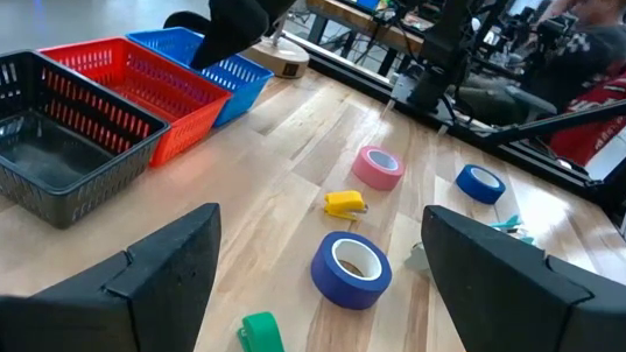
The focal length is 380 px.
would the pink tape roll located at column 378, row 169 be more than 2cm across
Yes
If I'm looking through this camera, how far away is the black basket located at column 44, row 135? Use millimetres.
337mm
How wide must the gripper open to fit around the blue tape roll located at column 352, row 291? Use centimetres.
6cm
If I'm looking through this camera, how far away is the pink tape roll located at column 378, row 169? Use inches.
18in
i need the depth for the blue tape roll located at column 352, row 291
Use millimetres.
285mm
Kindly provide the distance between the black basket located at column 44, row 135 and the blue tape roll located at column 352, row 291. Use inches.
12in
